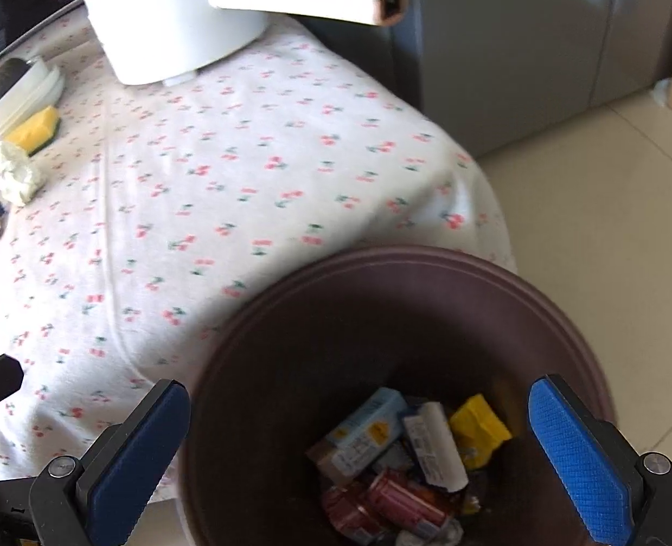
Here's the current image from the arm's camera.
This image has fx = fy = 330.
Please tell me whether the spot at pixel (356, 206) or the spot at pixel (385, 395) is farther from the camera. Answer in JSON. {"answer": "spot at pixel (385, 395)"}
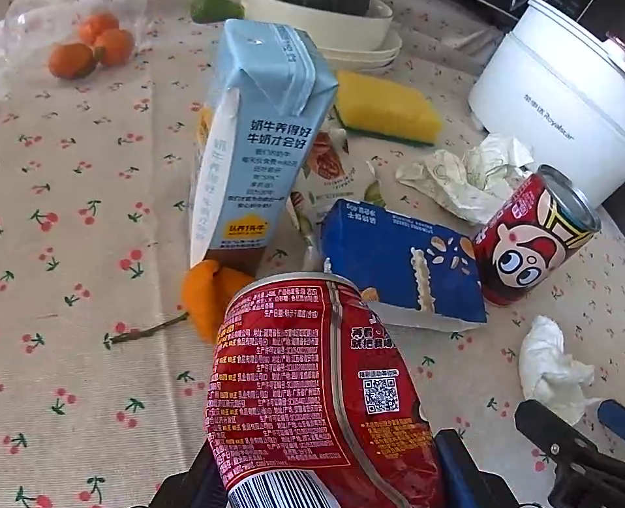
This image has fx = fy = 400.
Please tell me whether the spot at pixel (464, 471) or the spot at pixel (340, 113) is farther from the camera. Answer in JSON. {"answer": "spot at pixel (340, 113)"}
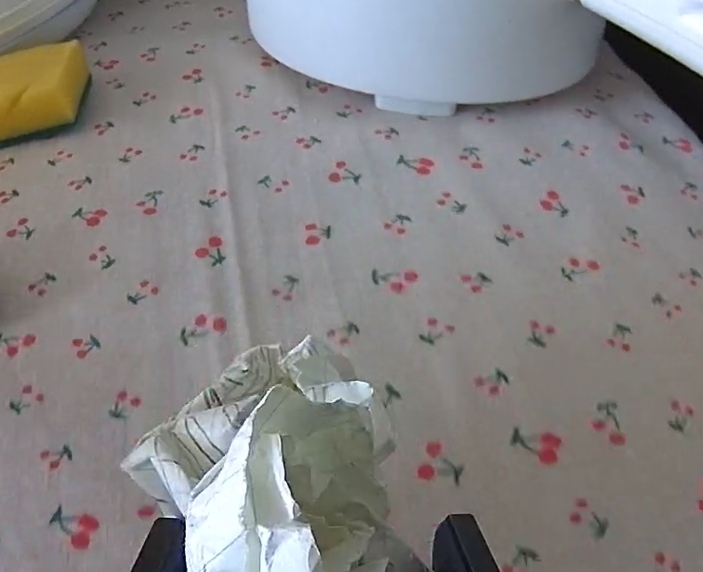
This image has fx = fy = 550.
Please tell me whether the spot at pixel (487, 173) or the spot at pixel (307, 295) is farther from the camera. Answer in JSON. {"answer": "spot at pixel (487, 173)"}
